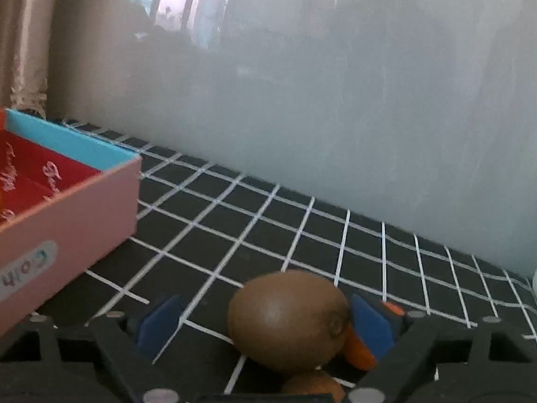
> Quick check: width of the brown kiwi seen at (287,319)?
Around 5.5 cm across.
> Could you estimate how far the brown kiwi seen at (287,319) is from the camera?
It's roughly 14.4 cm from the lens.
